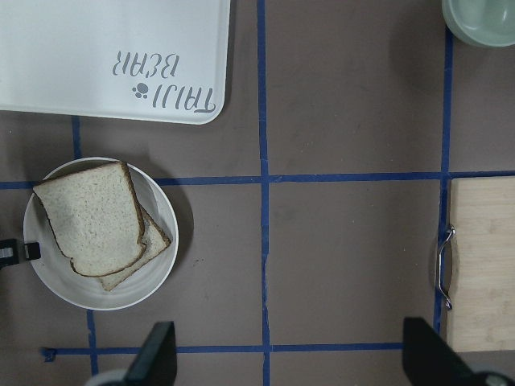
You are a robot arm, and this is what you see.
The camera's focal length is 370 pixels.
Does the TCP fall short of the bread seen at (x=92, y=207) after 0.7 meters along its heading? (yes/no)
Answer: no
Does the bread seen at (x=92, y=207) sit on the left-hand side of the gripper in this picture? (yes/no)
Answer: yes
